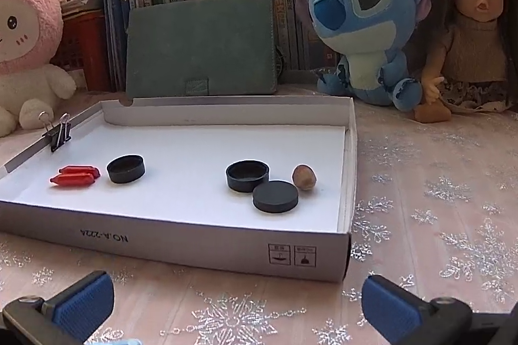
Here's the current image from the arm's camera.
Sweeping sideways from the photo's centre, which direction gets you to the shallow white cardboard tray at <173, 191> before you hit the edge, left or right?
left
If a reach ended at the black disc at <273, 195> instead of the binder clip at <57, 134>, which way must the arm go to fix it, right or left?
left
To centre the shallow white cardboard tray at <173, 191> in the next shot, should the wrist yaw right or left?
left
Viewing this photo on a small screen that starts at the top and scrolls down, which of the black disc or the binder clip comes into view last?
the black disc
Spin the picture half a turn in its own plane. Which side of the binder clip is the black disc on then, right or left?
left
